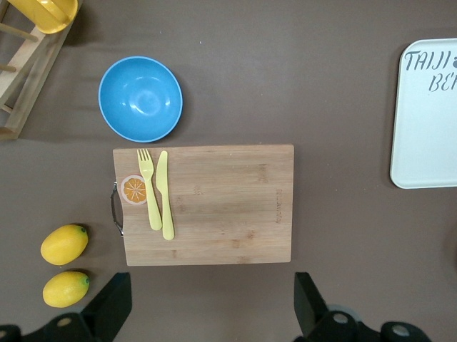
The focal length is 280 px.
Q: Which of the orange at (132, 187) or the plate at (140, 95) would leave less free room in a box after being packed?
A: The plate.
Q: Which way, left or right, should the orange at (132, 187) be pushed, as seen from the camera, to bring it to the middle of the picture?
A: Right.
Q: With a single light equally far from each, which of the plate at (140, 95) or the orange at (132, 187) would shade a bigger patch of the surface behind it?
A: The plate.
